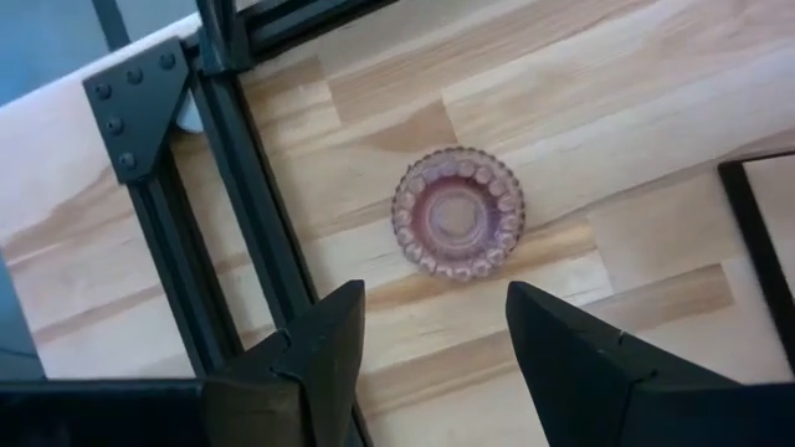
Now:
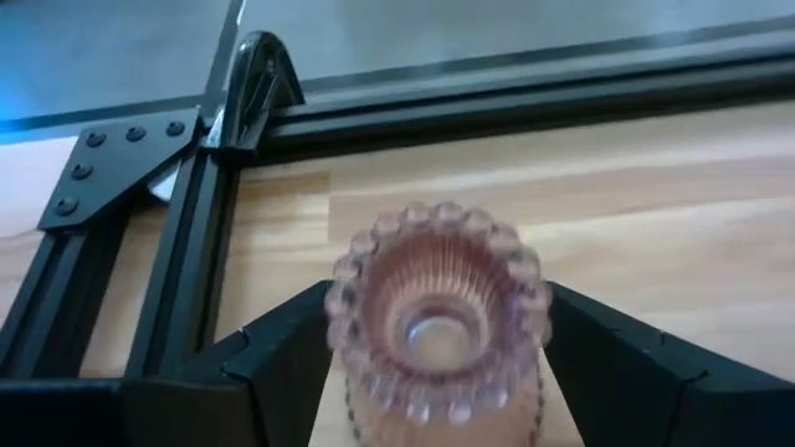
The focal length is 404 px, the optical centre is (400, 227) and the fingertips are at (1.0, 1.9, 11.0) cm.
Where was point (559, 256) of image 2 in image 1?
[529, 88]
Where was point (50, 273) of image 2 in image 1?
[155, 216]
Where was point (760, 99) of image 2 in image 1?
out of view
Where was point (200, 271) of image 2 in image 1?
[260, 181]
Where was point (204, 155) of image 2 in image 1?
[207, 79]
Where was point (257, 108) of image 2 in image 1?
[231, 16]
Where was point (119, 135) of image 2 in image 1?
[121, 81]
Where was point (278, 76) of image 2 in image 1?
out of view
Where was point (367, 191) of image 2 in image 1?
[356, 68]
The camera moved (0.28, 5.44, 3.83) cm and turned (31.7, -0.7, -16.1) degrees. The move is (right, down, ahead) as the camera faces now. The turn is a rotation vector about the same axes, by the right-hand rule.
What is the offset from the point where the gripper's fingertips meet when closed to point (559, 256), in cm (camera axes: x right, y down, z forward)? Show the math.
Same point in image 1: (529, 88)
Lens distortion: small
Without the rotation = (529, 88) rotated by (-31.7, 0.7, 16.1) degrees = (535, 357)
Shift in y = 357 − 256 = 101 px
Pixels from centre = 357 − 227 = 130 px
Depth = (focal length × move down − pixels from centre × move ahead) / shift = (404 × 5.44 − 130 × 3.83) / 101 = (2197.76 − 497.9) / 101 = 1699.86 / 101 = 16.8 cm
Right of the camera = (x − centre x) × depth / focal length = (559 − 400) × 16.8 / 404 = 6.6 cm
Down from the camera = (y − centre y) × depth / focal length = (256 − 227) × 16.8 / 404 = 1.2 cm
From the fingertips = (right, down, depth) − fingertips = (6.6, 1.2, 16.8) − (1.0, 1.9, 11.0) = (5.6, -0.7, 5.8) cm
If I closed now, would that point be between the fingertips? no
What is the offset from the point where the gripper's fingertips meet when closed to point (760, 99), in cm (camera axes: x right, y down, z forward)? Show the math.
Same point in image 1: out of view, so can't triangulate
Estimated depth ≈ 20.2 cm
Right of the camera ≈ 18.2 cm
Down from the camera ≈ -6.4 cm
From the fingertips = (right, down, depth) − fingertips = (18.2, -6.4, 20.2) − (1.0, 1.9, 11.0) = (17.2, -8.3, 9.2) cm
If I closed now, would that point be between the fingertips? no
